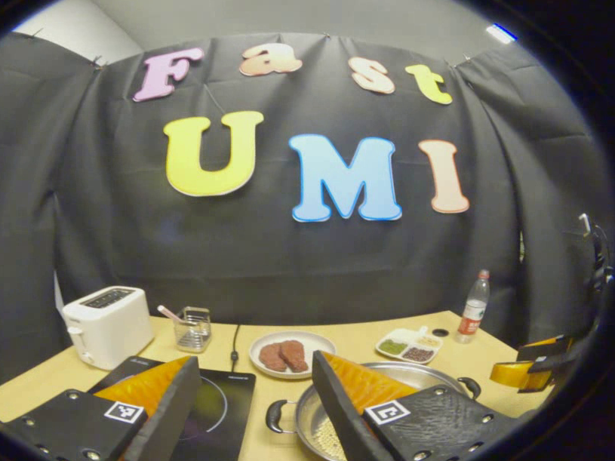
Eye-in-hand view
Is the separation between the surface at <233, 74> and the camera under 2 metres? Yes
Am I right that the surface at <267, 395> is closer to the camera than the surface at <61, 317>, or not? Yes
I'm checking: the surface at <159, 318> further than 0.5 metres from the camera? Yes
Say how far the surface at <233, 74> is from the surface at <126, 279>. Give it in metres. 0.998 metres
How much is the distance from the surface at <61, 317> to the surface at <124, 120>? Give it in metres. 0.949 metres
